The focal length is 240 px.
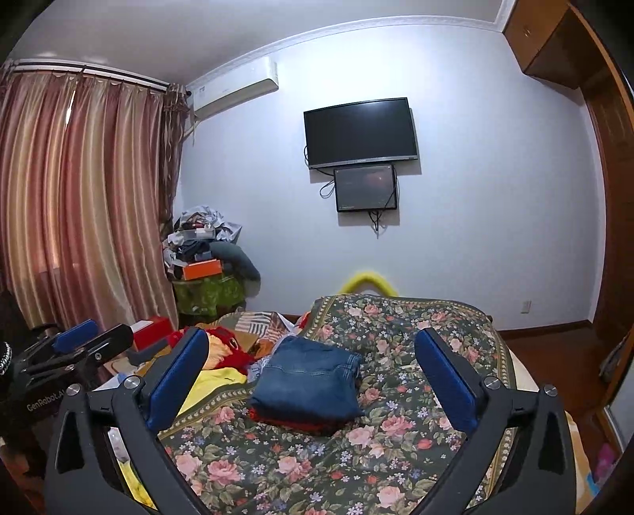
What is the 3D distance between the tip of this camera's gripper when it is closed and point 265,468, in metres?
0.422

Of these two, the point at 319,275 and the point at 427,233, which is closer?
the point at 427,233

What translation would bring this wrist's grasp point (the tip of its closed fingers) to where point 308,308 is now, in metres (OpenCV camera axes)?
(-0.008, 0.320, 1.752)

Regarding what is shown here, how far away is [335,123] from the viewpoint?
1.452m

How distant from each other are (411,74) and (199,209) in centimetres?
195.1

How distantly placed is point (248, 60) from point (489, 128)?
1.964 metres

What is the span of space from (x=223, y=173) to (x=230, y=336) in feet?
5.177

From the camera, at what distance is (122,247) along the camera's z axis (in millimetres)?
1472

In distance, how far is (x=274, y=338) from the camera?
1151 millimetres

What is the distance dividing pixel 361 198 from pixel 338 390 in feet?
4.117

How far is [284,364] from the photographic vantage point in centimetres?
58.9

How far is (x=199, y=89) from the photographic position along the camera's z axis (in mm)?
1678

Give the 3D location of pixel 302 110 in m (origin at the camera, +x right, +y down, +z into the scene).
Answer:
(-0.051, -1.122, 1.569)

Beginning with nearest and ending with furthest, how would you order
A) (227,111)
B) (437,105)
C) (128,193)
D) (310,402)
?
(310,402)
(437,105)
(128,193)
(227,111)

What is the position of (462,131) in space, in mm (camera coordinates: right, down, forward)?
(1011, -865, 1216)

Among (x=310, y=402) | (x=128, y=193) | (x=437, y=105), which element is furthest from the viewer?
(x=128, y=193)

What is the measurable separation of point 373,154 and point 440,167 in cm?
45.2

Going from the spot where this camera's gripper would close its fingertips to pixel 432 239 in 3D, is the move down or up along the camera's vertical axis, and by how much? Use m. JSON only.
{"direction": "up", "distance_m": 0.182}

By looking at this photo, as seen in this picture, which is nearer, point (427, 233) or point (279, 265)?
point (427, 233)

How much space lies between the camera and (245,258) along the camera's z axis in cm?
182.7

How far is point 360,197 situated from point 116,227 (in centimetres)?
179.7

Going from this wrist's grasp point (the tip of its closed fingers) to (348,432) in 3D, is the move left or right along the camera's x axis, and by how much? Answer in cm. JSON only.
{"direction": "right", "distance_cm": 7.9}

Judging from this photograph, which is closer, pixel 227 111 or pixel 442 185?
pixel 442 185

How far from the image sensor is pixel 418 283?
5.078 ft

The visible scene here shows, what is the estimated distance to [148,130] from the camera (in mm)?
1595

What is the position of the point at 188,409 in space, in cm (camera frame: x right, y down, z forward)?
(-29.7, 36.2, 46.7)

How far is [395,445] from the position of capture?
1.144ft
